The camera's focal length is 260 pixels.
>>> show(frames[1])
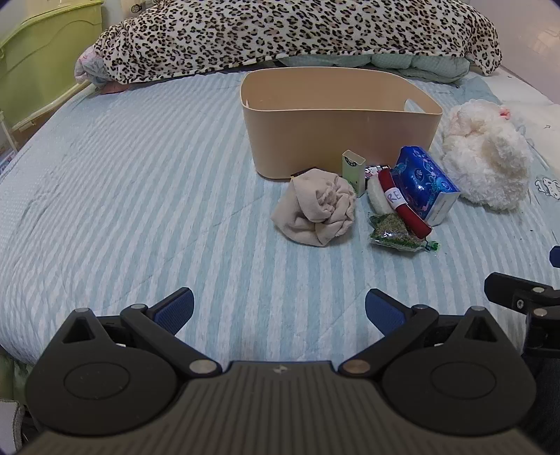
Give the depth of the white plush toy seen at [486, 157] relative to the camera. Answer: about 29 centimetres
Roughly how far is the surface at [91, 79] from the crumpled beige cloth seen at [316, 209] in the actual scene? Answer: about 104 centimetres
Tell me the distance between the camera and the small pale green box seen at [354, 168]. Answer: about 32 centimetres
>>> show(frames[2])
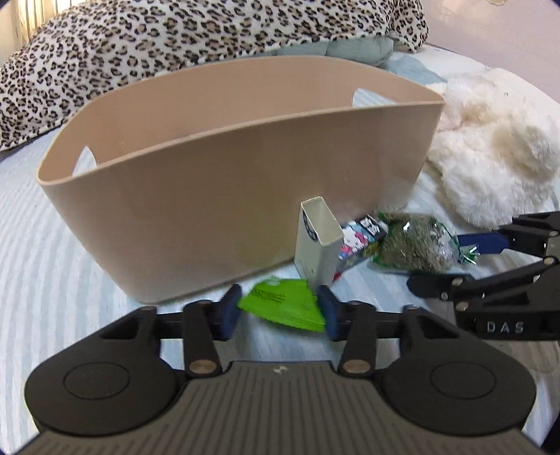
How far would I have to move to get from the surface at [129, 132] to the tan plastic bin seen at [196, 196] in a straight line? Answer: about 20 centimetres
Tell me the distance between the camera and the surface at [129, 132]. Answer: about 23 centimetres
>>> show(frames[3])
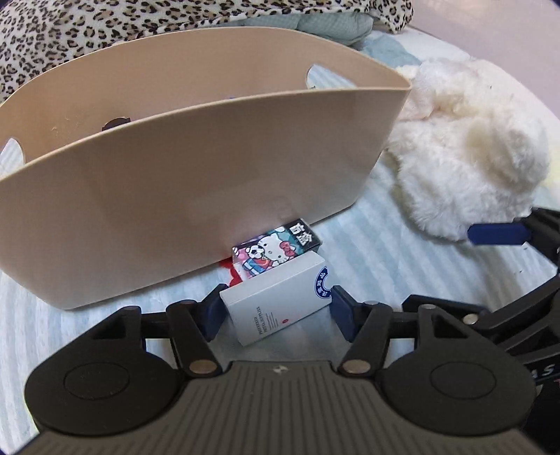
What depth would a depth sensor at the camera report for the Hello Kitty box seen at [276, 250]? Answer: about 15 centimetres
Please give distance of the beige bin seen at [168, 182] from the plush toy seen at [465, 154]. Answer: about 23 centimetres
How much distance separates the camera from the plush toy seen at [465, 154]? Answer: about 18 centimetres
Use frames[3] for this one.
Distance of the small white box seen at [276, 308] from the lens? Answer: about 13 centimetres
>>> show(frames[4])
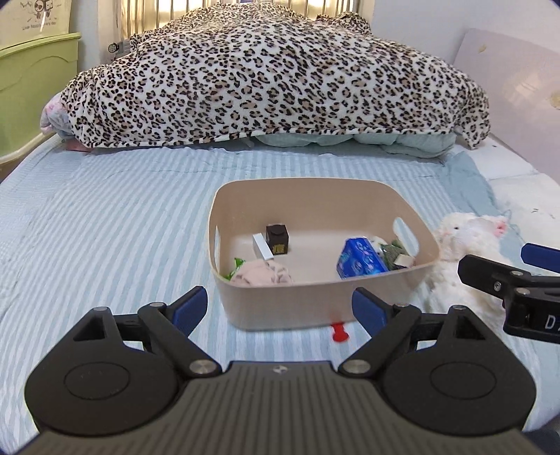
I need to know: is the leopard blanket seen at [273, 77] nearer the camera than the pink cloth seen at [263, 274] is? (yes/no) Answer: no
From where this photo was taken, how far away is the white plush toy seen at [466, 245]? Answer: about 33 centimetres
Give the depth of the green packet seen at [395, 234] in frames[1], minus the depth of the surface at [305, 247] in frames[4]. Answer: -18 centimetres
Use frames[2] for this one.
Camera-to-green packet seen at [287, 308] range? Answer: about 13 centimetres
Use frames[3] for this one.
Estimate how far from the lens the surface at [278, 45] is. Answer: about 23 centimetres
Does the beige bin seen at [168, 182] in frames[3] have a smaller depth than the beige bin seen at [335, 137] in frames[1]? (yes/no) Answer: yes
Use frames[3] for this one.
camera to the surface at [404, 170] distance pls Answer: about 20 centimetres
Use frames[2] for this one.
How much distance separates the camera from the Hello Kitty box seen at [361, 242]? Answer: about 17 centimetres
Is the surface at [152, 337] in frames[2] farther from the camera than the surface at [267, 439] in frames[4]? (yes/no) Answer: yes
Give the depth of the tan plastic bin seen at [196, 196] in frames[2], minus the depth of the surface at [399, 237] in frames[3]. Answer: -9 centimetres
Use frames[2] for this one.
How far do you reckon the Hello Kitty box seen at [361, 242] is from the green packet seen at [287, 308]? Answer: about 8 centimetres
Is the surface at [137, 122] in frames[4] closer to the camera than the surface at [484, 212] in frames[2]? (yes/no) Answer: no
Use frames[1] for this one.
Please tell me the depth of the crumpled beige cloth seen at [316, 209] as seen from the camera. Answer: about 25 centimetres
